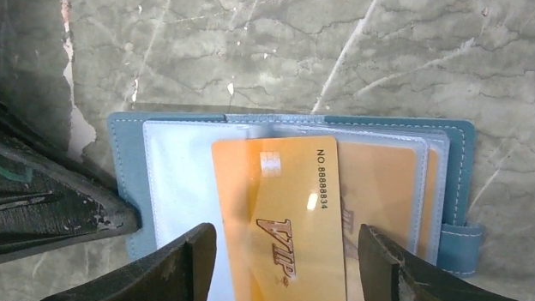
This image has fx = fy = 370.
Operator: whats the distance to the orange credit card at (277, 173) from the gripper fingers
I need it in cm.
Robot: Approximately 2.5 cm
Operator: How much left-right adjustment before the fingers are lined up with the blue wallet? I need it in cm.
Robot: Right: 7.1 cm
